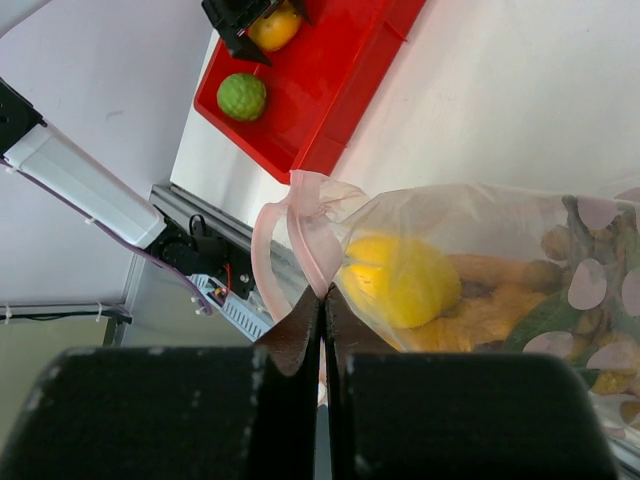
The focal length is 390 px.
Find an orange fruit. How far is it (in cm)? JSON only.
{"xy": [272, 32], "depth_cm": 56.8}
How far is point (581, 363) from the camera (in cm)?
28.0
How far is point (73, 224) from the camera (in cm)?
76.8
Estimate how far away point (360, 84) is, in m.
0.47
